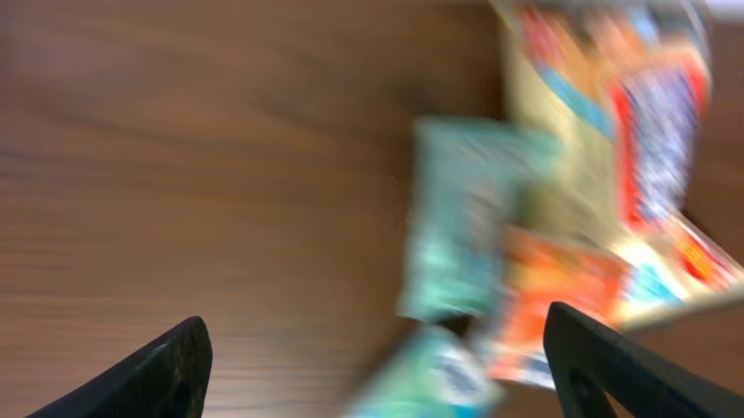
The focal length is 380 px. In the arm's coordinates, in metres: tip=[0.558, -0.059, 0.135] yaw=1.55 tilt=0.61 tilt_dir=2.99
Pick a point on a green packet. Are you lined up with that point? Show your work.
Green packet: pixel (484, 158)
Going straight down, the gripper lands at: (348, 304)
Gap right in the image: about 0.075 m
Gap up in the image: about 0.085 m
Image right, in the arm's axes = (cos(yaw), sin(yaw)) = (cos(1.55), sin(1.55)) = (0.021, 1.000)
Image up, in the arm's axes = (-sin(yaw), cos(yaw)) = (-1.000, 0.021)
Move = gap right * image right + gap up * image up = 0.075 * (0.021, 1.000) + 0.085 * (-1.000, 0.021) = (-0.083, 0.077) m
Goal = tip + move = (0.558, -0.059) + (-0.083, 0.077) = (0.475, 0.018) m
Distance to move = sqrt((-0.083)^2 + 0.077^2) = 0.113 m
Lined up (within 0.02 m)? 0.113 >= 0.02, so no
